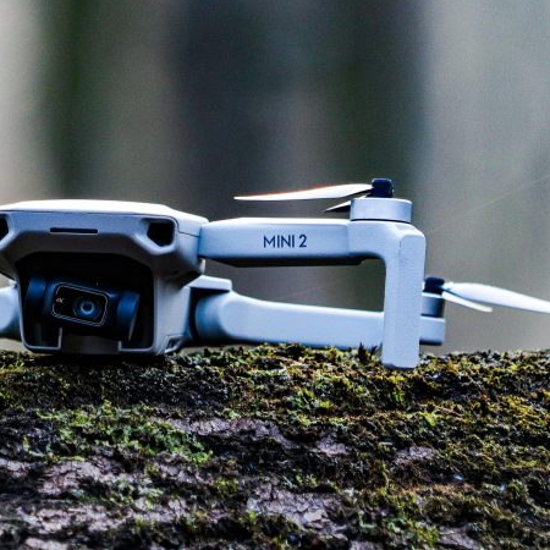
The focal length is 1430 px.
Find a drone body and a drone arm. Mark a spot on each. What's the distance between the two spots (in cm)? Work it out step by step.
Drone body: at (104, 271), depth ≈ 42.2 cm
Drone arm: at (296, 324), depth ≈ 43.4 cm
Offset in the image plane ≈ 6.1 cm
Depth offset = 43.4 - 42.2 = 1.2 cm
Distance = sqrt(offset in the image plane^2 + depth offset^2) = sqrt(6.1^2 + 1.2^2) = 6.2 cm
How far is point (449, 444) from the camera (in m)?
0.394
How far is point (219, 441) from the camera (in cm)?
38.6
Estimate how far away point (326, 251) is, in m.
0.407
